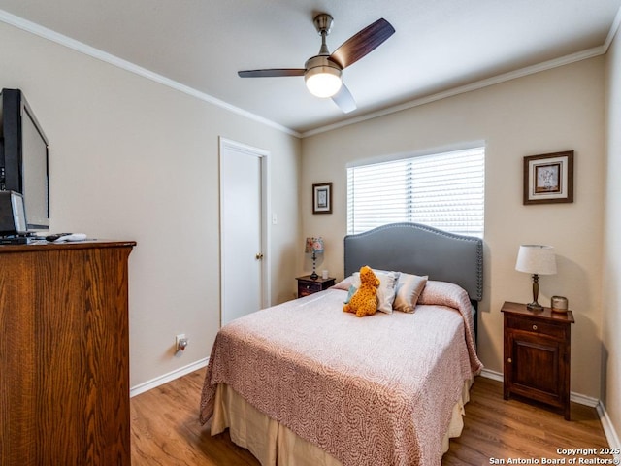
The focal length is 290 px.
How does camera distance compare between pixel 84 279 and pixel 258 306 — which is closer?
pixel 84 279

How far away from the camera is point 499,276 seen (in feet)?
8.40

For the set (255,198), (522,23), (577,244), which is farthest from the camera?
(255,198)

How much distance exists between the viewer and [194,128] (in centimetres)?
278

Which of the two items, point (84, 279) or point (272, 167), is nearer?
point (84, 279)

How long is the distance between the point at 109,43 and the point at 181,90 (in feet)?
2.16

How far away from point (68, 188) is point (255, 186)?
1.85m

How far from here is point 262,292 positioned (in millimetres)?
3623

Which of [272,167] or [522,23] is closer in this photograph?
[522,23]

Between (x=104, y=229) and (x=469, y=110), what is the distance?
3285 millimetres

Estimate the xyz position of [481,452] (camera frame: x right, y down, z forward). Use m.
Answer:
(1.03, 1.32, 1.73)

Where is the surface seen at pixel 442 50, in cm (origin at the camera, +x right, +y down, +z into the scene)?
(99, -136, 216)

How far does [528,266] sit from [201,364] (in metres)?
2.99

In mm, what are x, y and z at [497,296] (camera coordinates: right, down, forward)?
(1659, 565, 2568)

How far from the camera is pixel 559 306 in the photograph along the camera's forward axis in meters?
2.16

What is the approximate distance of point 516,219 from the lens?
2.47 metres

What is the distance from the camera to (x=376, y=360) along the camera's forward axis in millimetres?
1415

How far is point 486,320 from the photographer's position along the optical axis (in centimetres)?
262

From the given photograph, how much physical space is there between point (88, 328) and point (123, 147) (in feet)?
6.02

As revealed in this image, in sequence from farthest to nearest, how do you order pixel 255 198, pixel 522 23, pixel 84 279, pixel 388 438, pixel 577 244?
pixel 255 198
pixel 577 244
pixel 522 23
pixel 388 438
pixel 84 279

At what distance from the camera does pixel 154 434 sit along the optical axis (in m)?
1.91

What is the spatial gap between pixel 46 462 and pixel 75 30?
242 cm

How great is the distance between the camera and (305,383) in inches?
56.1
